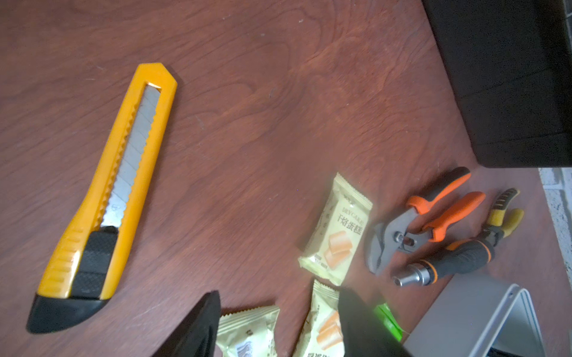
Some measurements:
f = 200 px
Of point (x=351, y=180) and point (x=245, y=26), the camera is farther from point (x=351, y=180).
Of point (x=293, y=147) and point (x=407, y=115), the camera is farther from point (x=407, y=115).
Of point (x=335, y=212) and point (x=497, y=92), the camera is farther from point (x=497, y=92).
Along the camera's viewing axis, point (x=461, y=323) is 0.224 meters out.
